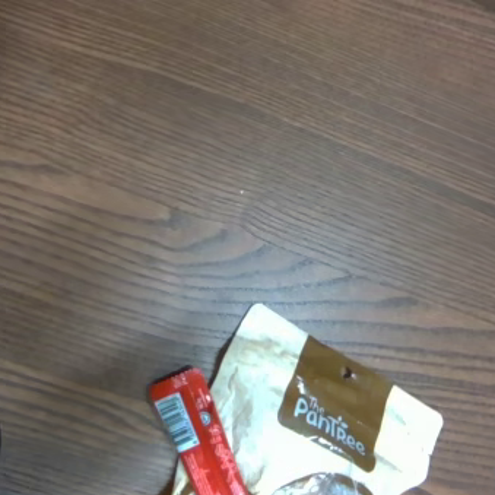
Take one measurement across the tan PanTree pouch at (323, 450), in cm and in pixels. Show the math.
True size: about 13.7 cm
Edges: (213, 384), (397, 494)
Size in pixels = sqrt((397 - 213)^2 + (494 - 384)^2) = 214 px
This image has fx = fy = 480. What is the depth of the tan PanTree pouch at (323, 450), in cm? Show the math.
Depth = focal length * true size / size in pixels = 480 * 13.7 / 214 = 30.7 cm
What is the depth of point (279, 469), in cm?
28.0
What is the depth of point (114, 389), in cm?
28.9
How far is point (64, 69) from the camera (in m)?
0.309
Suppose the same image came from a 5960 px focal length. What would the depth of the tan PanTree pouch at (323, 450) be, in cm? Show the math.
Depth = focal length * true size / size in pixels = 5960 * 13.7 / 214 = 381.6 cm
